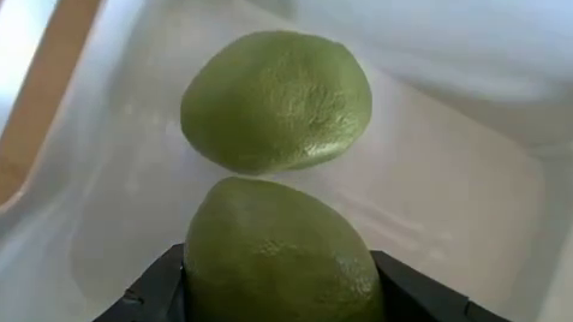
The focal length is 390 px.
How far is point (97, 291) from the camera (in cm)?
14.1
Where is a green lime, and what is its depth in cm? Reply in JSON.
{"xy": [276, 108], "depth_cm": 10.7}
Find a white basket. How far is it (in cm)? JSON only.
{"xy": [490, 192], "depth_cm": 15.8}
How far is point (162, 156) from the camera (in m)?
0.142
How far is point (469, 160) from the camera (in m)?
0.157
